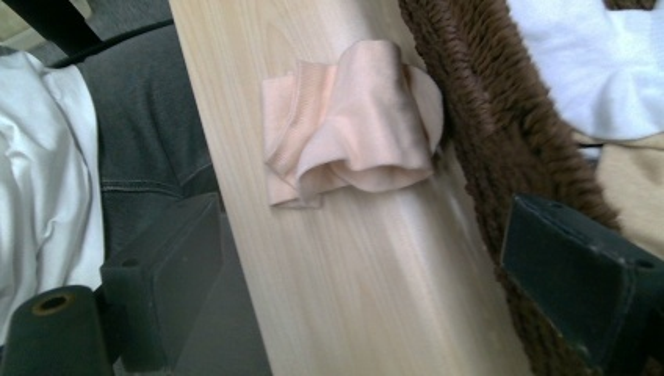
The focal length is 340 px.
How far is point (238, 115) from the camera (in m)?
0.243
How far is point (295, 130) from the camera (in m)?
0.213
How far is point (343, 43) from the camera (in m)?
0.242
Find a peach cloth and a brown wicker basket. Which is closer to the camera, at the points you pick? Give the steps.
Peach cloth: pixel (353, 112), depth ≈ 19.2 cm
Brown wicker basket: pixel (519, 157), depth ≈ 12.7 cm
Comparison: 12.7 < 19.2
Closer to the camera: brown wicker basket
